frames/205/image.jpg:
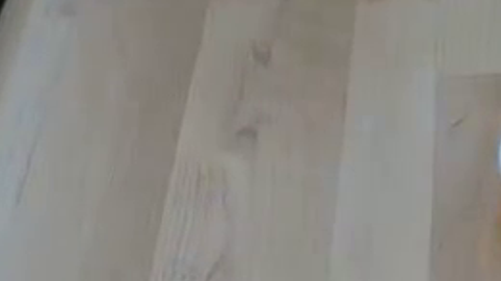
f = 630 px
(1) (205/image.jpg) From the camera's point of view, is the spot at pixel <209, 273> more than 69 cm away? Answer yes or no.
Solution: no
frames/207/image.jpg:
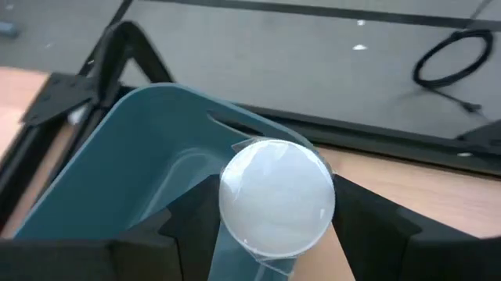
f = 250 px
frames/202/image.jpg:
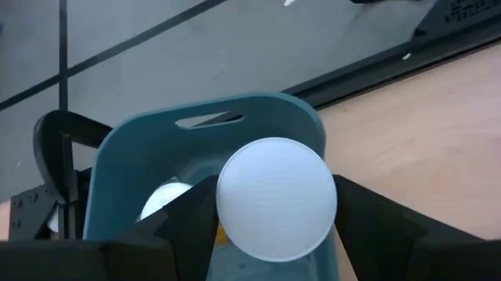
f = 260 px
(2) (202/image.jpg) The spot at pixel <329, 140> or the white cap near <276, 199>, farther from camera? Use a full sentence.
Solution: Given the spot at pixel <329, 140> and the white cap near <276, 199>, the farther one from the lens is the spot at pixel <329, 140>.
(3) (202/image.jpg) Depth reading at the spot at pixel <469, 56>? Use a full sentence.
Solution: The spot at pixel <469, 56> lies at roughly 18.7 cm from the camera.
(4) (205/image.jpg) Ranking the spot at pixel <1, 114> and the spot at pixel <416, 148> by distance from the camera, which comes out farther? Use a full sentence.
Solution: Between the spot at pixel <1, 114> and the spot at pixel <416, 148>, the greater distance from the camera belongs to the spot at pixel <1, 114>.
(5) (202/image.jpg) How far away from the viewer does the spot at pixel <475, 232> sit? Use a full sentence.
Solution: The scene depth at the spot at pixel <475, 232> is 15.8 cm.
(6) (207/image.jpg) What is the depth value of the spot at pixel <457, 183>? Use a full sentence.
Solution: The spot at pixel <457, 183> has a depth from the camera of 19.6 cm.
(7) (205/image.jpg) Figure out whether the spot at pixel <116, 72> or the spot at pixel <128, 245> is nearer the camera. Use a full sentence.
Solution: Of the spot at pixel <128, 245> and the spot at pixel <116, 72>, the lower depth value goes to the spot at pixel <128, 245>.
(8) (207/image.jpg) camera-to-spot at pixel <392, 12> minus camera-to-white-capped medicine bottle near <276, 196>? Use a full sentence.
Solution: The front-to-back separation from the white-capped medicine bottle near <276, 196> back to the spot at pixel <392, 12> is 124.2 cm.
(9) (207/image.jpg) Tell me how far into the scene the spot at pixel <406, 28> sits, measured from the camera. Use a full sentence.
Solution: The spot at pixel <406, 28> is at a depth of 128.3 cm.
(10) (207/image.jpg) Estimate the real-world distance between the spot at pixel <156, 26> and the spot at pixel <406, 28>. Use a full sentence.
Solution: distance from the spot at pixel <156, 26> to the spot at pixel <406, 28> is roughly 135.6 cm
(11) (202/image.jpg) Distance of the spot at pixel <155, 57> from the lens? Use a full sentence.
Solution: The z-distance from the camera to the spot at pixel <155, 57> is 142.1 cm.
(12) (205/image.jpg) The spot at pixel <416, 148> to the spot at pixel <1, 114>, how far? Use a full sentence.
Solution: The real-world distance between the spot at pixel <416, 148> and the spot at pixel <1, 114> is approximately 26.1 cm.
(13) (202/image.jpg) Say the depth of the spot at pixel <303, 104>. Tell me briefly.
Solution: The spot at pixel <303, 104> sits 13.3 cm from the camera.
